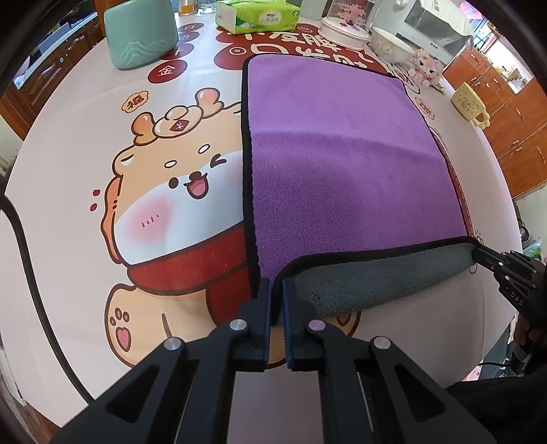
**Estimate depth: point [405, 219].
[A] 17.8 centimetres
[B] 37.9 centimetres**
[A]

**distance from point [405, 219] to the towel seen at [334, 164]?
[A] 9.0 centimetres
[B] 12.7 centimetres
[C] 6.3 centimetres
[D] 4.5 centimetres**
[A]

**Is the gap between the camera and the towel seen at [334, 164] smaller than 40 centimetres?
[A] Yes
[B] No**
[A]

**So how far away from us is point [372, 224] in this picture?
[A] 16.9 centimetres
[B] 2.8 centimetres
[C] 5.1 centimetres
[D] 9.3 centimetres**
[A]

**How much larger is the depth of point [283, 133] than that of point [208, 306]?
[A] 4.2 centimetres
[B] 15.5 centimetres
[C] 8.1 centimetres**
[A]

**What is the distance between the camera and point [313, 92]?
[A] 20.4 centimetres
[B] 10.2 centimetres
[C] 5.1 centimetres**
[A]

